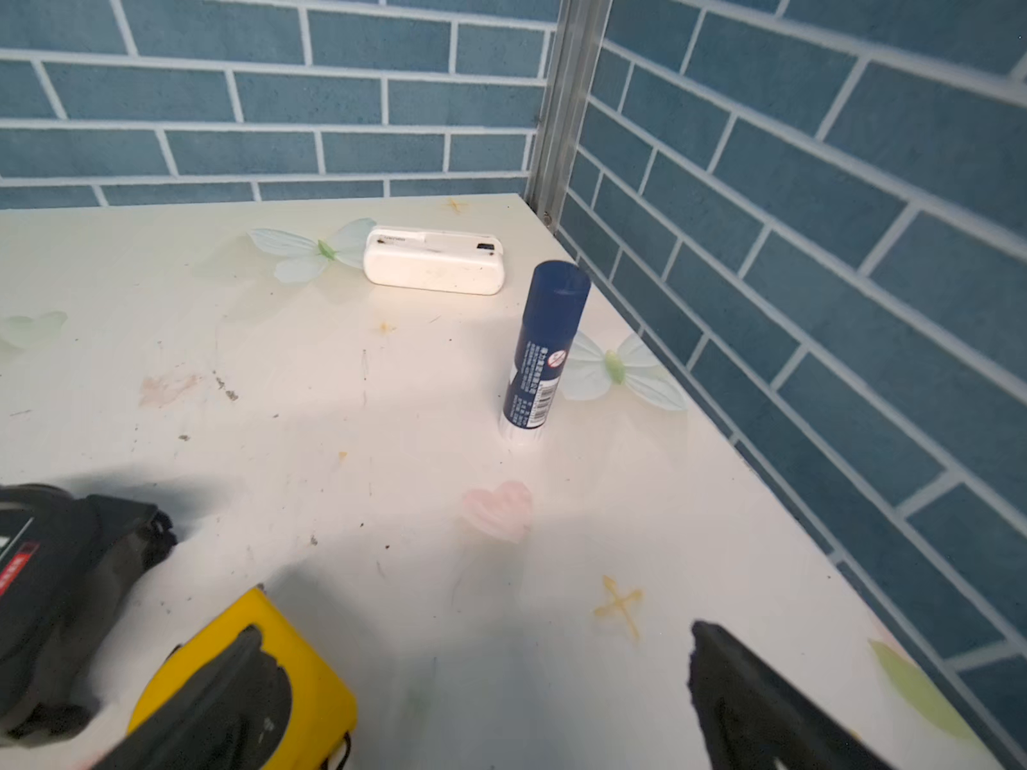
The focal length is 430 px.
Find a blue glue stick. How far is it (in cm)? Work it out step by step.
Location: (545, 339)
Edge pixels: (519, 428), (567, 261)
Size in the image = sqrt((567 - 519)**2 + (428 - 261)**2) = 174 px
True size ~ 8.6 cm
Distance = focal length * true size / size in the image = 430 * 8.6 / 174 = 21.3 cm
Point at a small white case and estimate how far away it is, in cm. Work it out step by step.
Location: (436, 260)
Edge pixels: (363, 253), (504, 266)
Size in the image = sqrt((504 - 363)**2 + (266 - 253)**2) = 142 px
True size ~ 10.4 cm
Distance = focal length * true size / size in the image = 430 * 10.4 / 142 = 31.5 cm
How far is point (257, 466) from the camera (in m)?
0.218
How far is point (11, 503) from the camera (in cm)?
15.3
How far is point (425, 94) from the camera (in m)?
0.407
